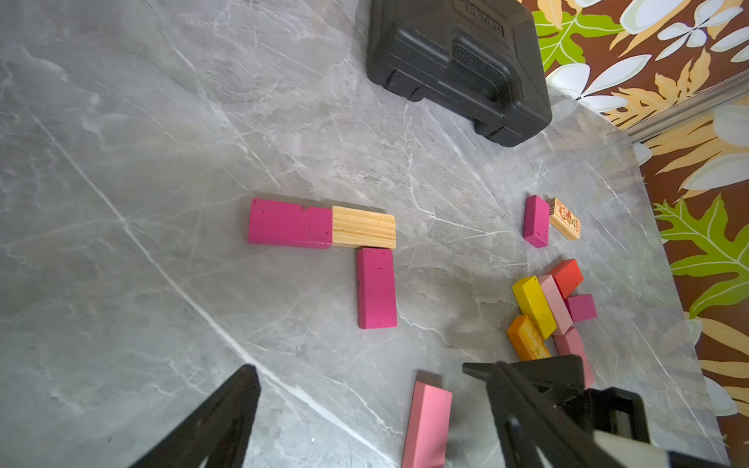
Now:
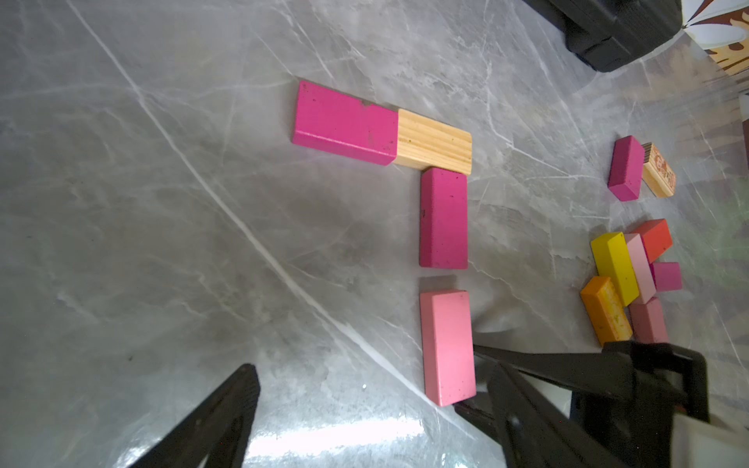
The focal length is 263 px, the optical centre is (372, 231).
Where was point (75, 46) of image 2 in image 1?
[77, 195]
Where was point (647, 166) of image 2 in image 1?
[554, 217]
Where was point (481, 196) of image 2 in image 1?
[410, 262]
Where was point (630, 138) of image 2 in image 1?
[535, 197]
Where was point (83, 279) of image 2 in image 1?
[73, 377]
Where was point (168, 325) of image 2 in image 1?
[142, 406]
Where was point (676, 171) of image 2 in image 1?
[582, 216]
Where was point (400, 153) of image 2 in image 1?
[335, 241]
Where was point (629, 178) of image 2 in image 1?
[538, 229]
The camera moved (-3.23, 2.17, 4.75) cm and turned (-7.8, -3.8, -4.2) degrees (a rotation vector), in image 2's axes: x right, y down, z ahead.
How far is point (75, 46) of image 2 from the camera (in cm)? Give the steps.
Match in image 1: (77, 195)
Lens distortion: small, but non-square pixels can throw off triangulation
Estimated depth ≈ 11.5 cm
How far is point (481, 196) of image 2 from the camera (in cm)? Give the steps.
Match in image 1: (410, 262)
Lens distortion: small
Without the rotation = (410, 262) rotated by (7.8, 3.8, 4.2) degrees = (427, 230)
Parallax in x = 427 − 481 = -54 px
Pixels from centre = 427 − 372 = 55 px
Depth = (focal length × move right − pixels from centre × move ahead) / parallax = (263 × (-3.23) − 55 × 4.75) / (-54) = (-849.49 − 261.25) / (-54) = -1110.74 / (-54) = 20.6 cm
